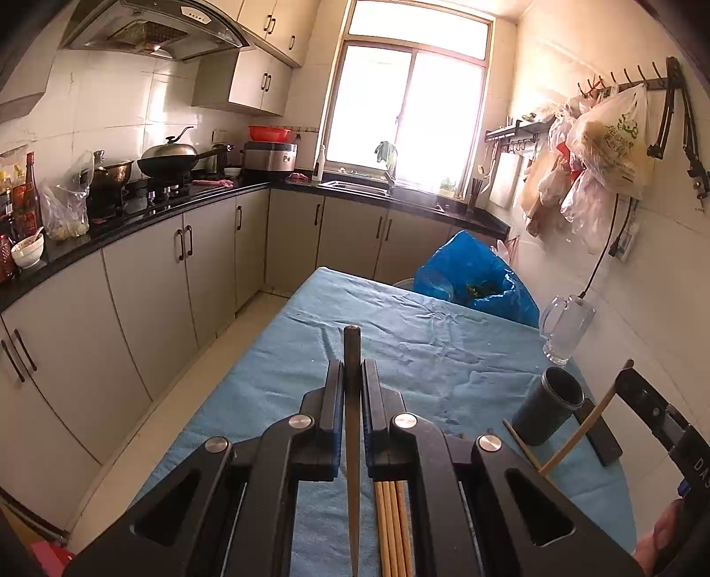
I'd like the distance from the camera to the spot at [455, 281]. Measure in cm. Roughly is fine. 87 cm
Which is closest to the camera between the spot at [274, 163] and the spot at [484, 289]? the spot at [484, 289]
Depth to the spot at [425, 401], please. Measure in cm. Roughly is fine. 36 cm
